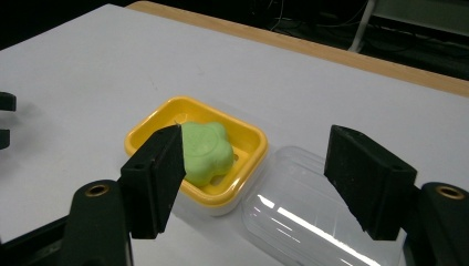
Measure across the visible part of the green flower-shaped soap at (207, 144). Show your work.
Actual size ≈ 5.7 cm
Opposite edges: (206, 123), (209, 183)
Size in the image = sqrt((209 - 206)^2 + (183 - 123)^2) = 60 px
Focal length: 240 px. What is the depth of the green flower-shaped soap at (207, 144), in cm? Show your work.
Depth = focal length * actual size / size in the image = 240 * 5.7 / 60 = 22.8 cm
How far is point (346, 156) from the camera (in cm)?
8.7
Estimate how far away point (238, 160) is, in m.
0.25
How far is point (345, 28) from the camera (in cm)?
174.1
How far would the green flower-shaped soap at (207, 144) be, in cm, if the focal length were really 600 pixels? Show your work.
Depth = focal length * actual size / size in the image = 600 * 5.7 / 60 = 57.0 cm
